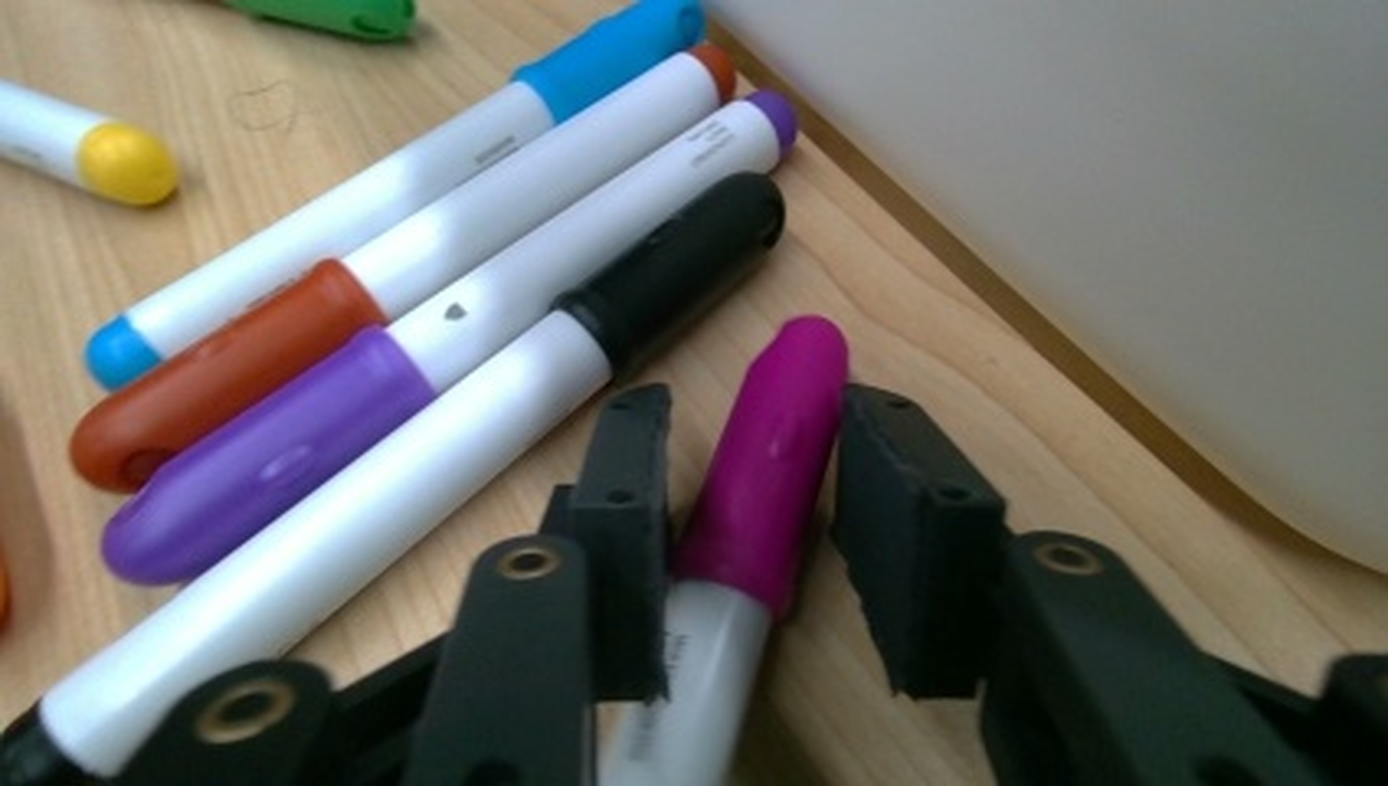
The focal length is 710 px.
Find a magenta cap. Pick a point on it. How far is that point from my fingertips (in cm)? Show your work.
Where the fingertips would meet: at (748, 435), depth ≈ 11.2 cm
Magenta cap: at (754, 505), depth ≈ 8.5 cm
Forward = object depth - fingertip depth = 8.5 - 11.2 = -2.7 cm
Right of the fingertips ≈ -0.1 cm
Down from the fingertips ≈ 0.7 cm
Straight-line distance = √(forward² + right² + down²) = √((-2.7)² + (-0.1)² + 0.7²) = 2.8 cm
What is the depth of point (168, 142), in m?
0.15
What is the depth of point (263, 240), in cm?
12.0
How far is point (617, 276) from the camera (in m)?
0.12
